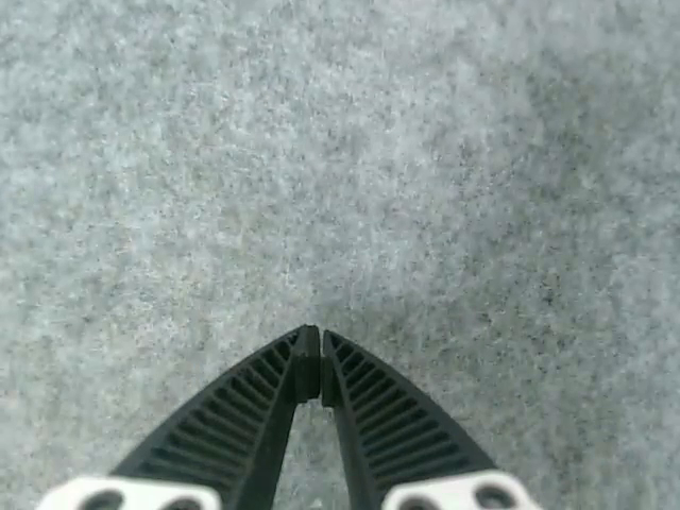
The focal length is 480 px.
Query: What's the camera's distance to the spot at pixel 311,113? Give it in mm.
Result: 143mm.
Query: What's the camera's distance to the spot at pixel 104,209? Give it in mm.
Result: 137mm.
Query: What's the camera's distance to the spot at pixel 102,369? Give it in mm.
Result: 133mm.
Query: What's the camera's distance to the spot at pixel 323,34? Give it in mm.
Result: 145mm.
